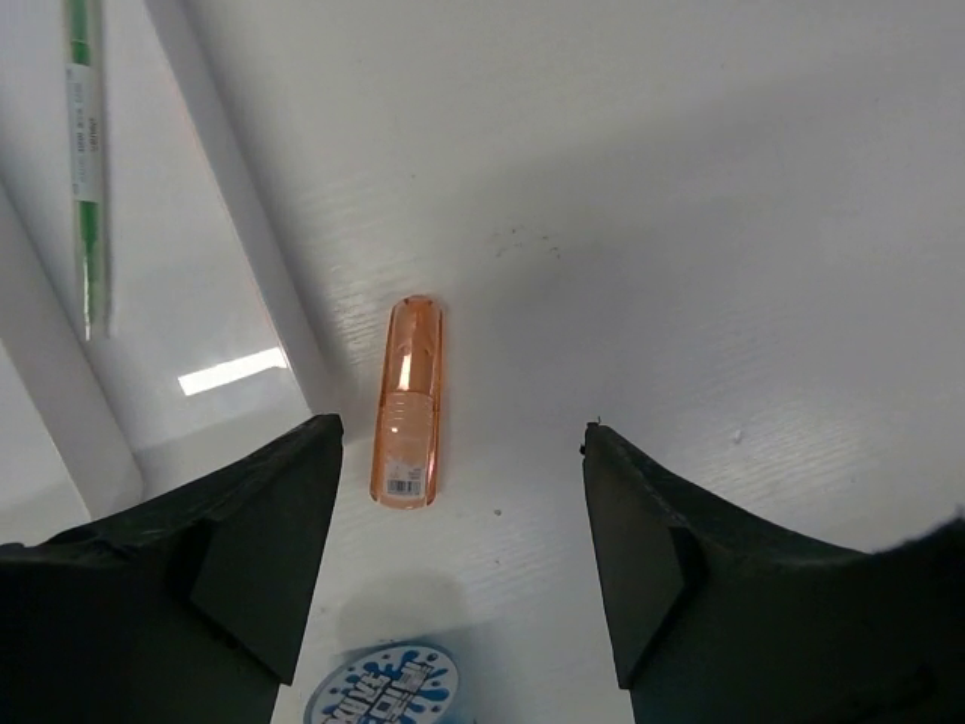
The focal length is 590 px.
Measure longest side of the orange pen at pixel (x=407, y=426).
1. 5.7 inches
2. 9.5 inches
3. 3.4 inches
3.
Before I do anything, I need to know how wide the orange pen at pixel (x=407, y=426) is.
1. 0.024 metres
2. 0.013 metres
1.
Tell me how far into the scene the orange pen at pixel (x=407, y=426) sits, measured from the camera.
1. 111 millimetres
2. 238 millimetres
2.
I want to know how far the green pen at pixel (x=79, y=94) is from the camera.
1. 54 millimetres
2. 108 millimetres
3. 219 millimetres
3.
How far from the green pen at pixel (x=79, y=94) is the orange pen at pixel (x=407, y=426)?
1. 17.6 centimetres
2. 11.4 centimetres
1.
